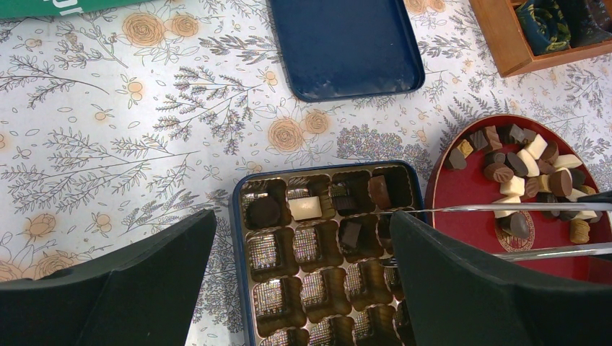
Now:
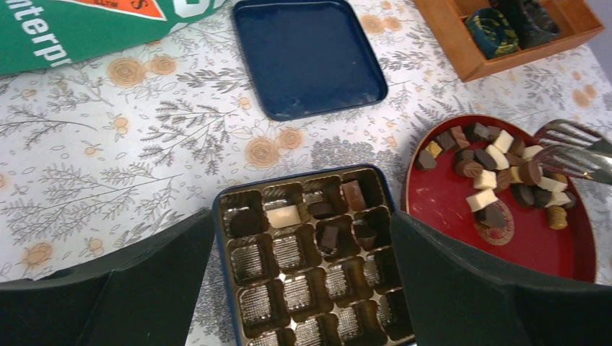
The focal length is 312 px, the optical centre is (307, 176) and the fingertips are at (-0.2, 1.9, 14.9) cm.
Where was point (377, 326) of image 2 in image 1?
[392, 331]
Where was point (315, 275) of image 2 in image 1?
[333, 273]
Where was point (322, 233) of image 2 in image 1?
[344, 229]
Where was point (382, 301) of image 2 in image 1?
[399, 308]
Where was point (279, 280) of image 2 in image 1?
[298, 277]
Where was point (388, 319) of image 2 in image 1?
[400, 322]
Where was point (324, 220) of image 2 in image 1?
[348, 217]
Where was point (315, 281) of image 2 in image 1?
[331, 278]
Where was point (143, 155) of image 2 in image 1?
[158, 126]
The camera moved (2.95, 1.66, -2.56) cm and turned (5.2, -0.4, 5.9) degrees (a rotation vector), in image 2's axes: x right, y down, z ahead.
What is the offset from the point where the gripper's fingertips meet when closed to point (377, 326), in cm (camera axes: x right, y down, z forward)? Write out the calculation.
Match in image 1: (392, 331)
Lens distortion: small
Corrected for the turn = (392, 331) rotated by (-5.2, 0.4, -5.9) degrees = (416, 358)
Parallax in x = 416 - 377 = 39 px
Pixels from centre = 416 - 307 = 109 px
Depth = (focal length * move right - pixels from centre * move ahead) / parallax = (312 * 2.95 - 109 * (-2.56)) / 39 = (920.4 - (-279.04)) / 39 = 1199.44 / 39 = 30.8 cm
Right of the camera ≈ 7.0 cm
Down from the camera ≈ 15.0 cm
From the fingertips = (right, down, depth) - fingertips = (7.0, 15.0, 30.8) - (-0.2, 1.9, 14.9) = (7.2, 13.1, 15.9) cm
If I closed now, would that point be between the fingertips? no
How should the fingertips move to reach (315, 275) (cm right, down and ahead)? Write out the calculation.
Match in image 1: (333, 273)
Lens distortion: small
Corrected for the turn = (333, 273) rotated by (-5.2, 0.4, -5.9) degrees = (348, 302)
Parallax in x = 348 - 315 = 33 px
Pixels from centre = 348 - 307 = 41 px
Depth = (focal length * move right - pixels from centre * move ahead) / parallax = (312 * 2.95 - 41 * (-2.56)) / 33 = (920.4 - (-104.96)) / 33 = 1025.36 / 33 = 31.1 cm
Right of the camera = (x - centre x) * depth / focal length = (315 - 307) * 31.1 / 312 = 0.8 cm
Down from the camera = (y - centre y) * depth / focal length = (275 - 176) * 31.1 / 312 = 9.9 cm
From the fingertips = (right, down, depth) - fingertips = (0.8, 9.9, 31.1) - (-0.2, 1.9, 14.9) = (1.0, 8.0, 16.2) cm
If I closed now, would that point be between the fingertips? no
